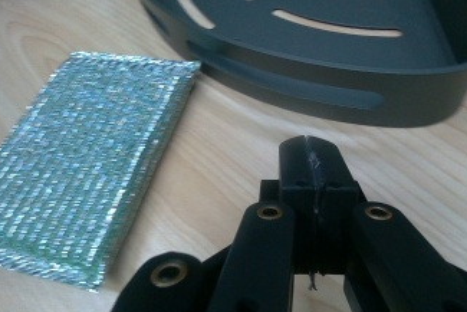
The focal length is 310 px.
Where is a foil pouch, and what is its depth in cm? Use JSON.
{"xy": [58, 189], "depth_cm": 14.6}
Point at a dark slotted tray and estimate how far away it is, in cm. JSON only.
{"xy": [362, 51], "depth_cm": 19.2}
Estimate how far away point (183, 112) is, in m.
0.184
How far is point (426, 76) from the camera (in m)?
0.131
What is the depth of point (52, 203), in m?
0.143
